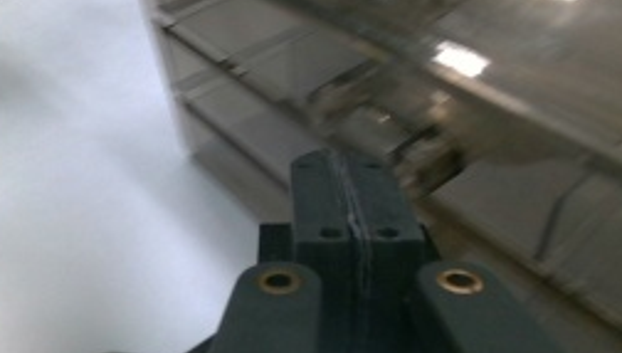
the spot at (x=97, y=161) range from camera = 9.6 inches
the spot at (x=331, y=287) range from camera = 3.2 inches
the spot at (x=146, y=220) distance from viewpoint = 8.4 inches
distance camera to the spot at (x=425, y=280) = 2.8 inches
d_depth(the spot at (x=67, y=3), the spot at (x=223, y=218)) = 5.9 inches
